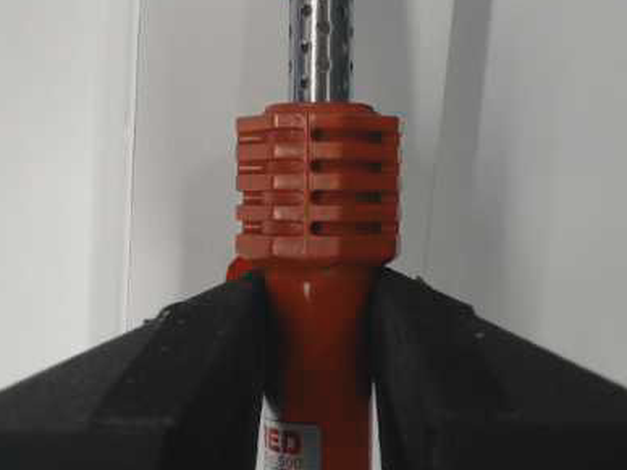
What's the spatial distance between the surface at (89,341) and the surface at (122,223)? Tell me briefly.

The distance separating the surface at (89,341) and the surface at (122,223) is roughly 2.5 centimeters.

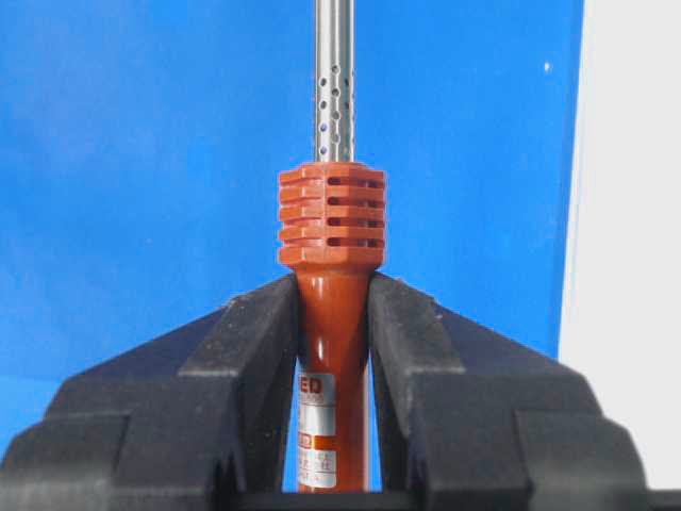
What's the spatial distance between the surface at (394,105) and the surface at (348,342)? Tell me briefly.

The distance separating the surface at (394,105) and the surface at (348,342) is roughly 16.5 centimeters.

